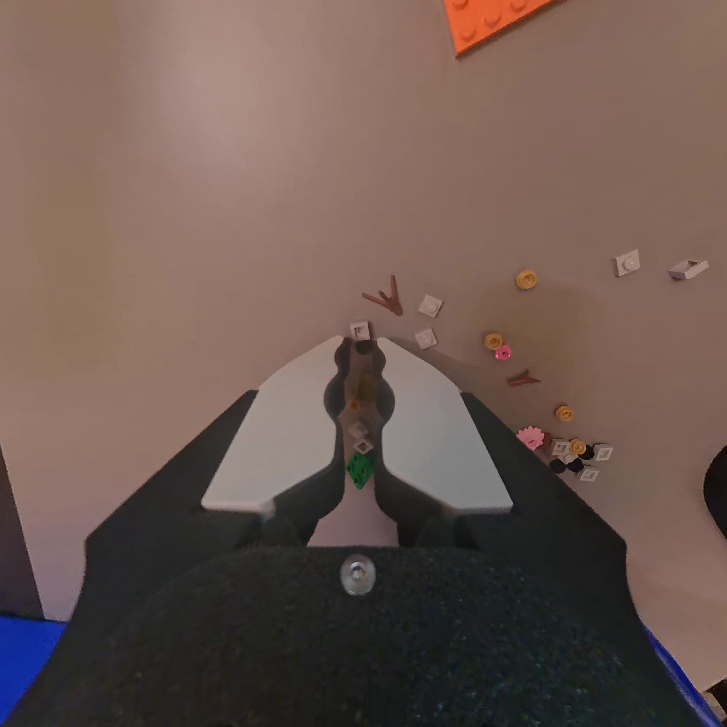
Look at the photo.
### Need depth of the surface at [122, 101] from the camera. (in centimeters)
11.0

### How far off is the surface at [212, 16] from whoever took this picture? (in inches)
3.9

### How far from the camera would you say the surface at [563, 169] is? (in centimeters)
11.5

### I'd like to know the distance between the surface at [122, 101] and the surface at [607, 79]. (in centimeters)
17.0

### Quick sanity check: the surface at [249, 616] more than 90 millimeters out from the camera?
no

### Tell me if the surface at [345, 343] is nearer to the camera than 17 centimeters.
yes

